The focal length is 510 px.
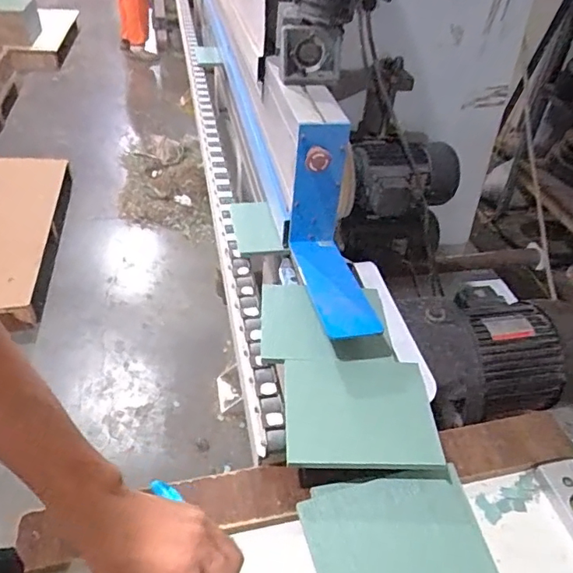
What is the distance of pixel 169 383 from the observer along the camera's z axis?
68.75 inches

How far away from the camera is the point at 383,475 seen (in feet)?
2.03

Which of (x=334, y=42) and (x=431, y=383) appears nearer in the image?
(x=431, y=383)

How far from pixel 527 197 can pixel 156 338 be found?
183.1 centimetres

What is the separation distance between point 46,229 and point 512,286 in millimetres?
2090

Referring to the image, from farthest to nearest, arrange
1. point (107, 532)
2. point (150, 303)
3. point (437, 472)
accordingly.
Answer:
point (150, 303)
point (437, 472)
point (107, 532)

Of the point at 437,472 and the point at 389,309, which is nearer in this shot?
the point at 437,472

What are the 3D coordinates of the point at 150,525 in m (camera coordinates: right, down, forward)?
(-0.108, 0.190, 0.405)

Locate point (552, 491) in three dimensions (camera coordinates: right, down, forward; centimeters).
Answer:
(34.0, 26.3, 65.0)

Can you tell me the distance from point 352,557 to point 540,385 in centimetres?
50.3

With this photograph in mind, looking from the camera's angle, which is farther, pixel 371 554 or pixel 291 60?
pixel 291 60

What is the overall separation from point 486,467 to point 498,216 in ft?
7.06

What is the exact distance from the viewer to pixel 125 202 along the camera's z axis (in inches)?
99.60

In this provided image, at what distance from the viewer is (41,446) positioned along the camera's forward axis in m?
0.41

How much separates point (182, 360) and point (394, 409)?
127.6 centimetres

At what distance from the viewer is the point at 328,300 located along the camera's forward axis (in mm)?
743

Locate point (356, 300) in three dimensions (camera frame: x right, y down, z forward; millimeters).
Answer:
(104, 21, 747)

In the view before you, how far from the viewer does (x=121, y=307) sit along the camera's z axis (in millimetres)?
2062

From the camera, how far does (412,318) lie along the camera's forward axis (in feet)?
2.72

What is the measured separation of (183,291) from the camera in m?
2.09

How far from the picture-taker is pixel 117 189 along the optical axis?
2674mm

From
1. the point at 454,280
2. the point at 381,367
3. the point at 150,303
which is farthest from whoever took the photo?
the point at 150,303

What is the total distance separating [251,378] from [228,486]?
144 mm
